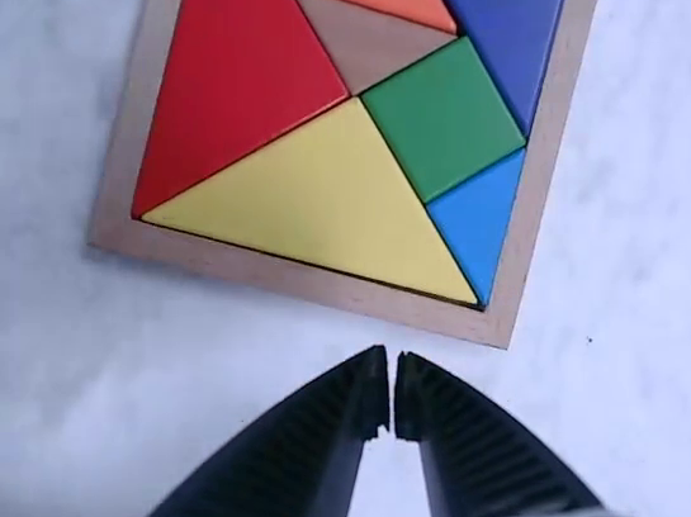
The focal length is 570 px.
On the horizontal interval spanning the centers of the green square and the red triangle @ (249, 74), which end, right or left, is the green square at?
Right
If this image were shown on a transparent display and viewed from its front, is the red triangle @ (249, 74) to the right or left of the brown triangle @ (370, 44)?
Left
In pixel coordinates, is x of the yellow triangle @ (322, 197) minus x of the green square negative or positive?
Negative
